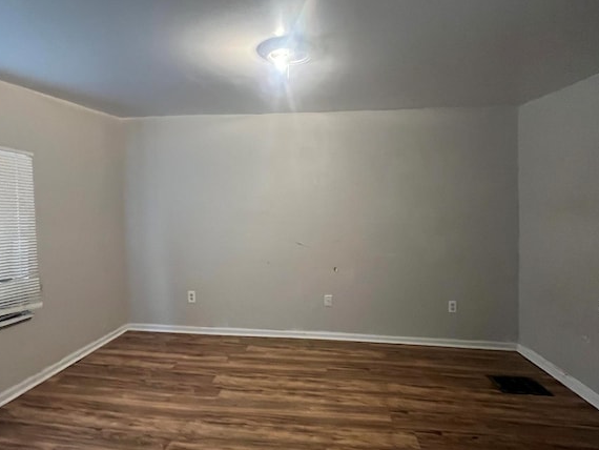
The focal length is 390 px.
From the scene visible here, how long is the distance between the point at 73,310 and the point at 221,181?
181 centimetres

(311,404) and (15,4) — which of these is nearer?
(15,4)

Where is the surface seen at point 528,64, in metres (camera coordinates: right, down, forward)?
(1.42, -1.00, 2.48)

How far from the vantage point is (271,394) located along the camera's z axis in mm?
2870

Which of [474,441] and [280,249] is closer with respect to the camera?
[474,441]

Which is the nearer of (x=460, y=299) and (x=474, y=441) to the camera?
(x=474, y=441)

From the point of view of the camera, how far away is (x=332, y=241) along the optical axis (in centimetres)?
398

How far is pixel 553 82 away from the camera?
288cm

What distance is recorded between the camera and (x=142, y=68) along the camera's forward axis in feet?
7.94

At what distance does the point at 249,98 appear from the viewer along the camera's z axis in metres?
3.27

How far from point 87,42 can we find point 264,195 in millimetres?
2259

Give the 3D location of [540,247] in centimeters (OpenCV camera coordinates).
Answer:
(202, 19, 338)

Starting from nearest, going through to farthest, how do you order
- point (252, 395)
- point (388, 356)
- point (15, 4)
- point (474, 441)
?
1. point (15, 4)
2. point (474, 441)
3. point (252, 395)
4. point (388, 356)

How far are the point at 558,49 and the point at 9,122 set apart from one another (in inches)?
141

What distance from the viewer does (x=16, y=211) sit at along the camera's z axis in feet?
9.22

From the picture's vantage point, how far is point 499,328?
3806mm

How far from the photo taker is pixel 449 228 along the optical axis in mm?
3818

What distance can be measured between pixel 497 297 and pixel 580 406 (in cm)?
117

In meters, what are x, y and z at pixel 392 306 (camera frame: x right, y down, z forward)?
(0.92, 0.80, 3.94)

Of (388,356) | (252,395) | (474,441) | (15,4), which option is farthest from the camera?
(388,356)

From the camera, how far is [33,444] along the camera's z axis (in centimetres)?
227

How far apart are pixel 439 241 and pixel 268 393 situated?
6.98ft

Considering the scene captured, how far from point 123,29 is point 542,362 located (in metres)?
3.85
